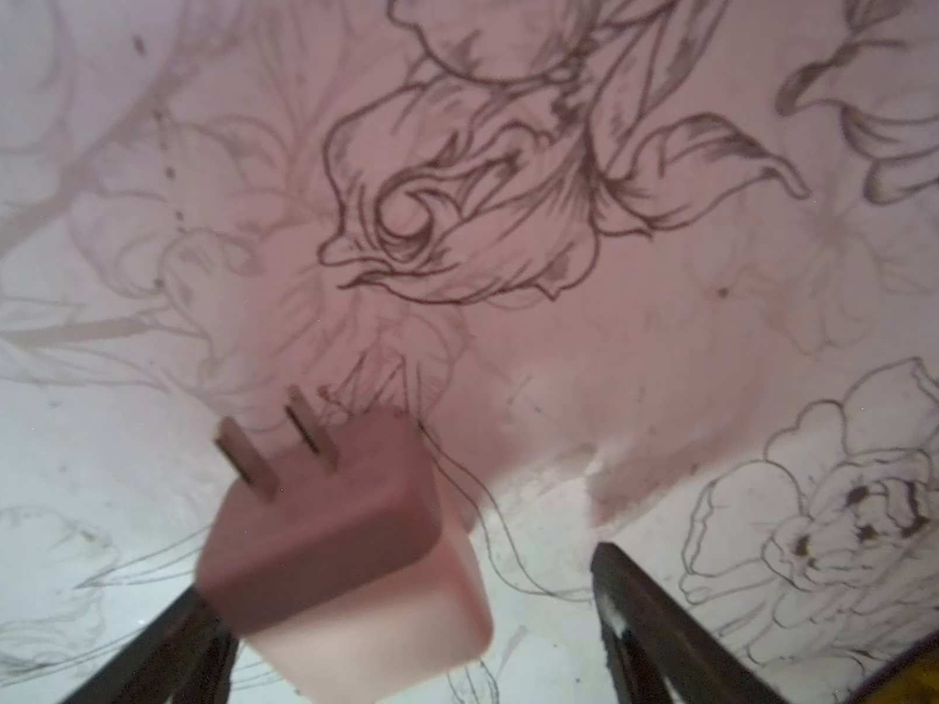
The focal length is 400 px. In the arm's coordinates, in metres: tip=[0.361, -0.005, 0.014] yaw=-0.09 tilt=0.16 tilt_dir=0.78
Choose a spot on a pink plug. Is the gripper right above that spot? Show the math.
Pink plug: at (343, 538)
Where the gripper would land: (424, 572)
Gap right in the image: about -0.016 m
Gap up in the image: about 0.032 m
Image right, in the arm's axes = (cos(yaw), sin(yaw)) = (cos(-0.09), sin(-0.09)) = (0.996, -0.090)
Image up, in the arm's axes = (-sin(yaw), cos(yaw)) = (0.090, 0.996)
Move = gap right * image right + gap up * image up = -0.016 * (0.996, -0.090) + 0.032 * (0.090, 0.996) = (-0.013, 0.033) m
Target = tip + move = (0.361, -0.005) + (-0.013, 0.033) = (0.348, 0.028) m
Length of the move = sqrt((-0.013)^2 + 0.033^2) = 0.035 m
Lined up (within 0.02 m)? 0.035 >= 0.02, so no
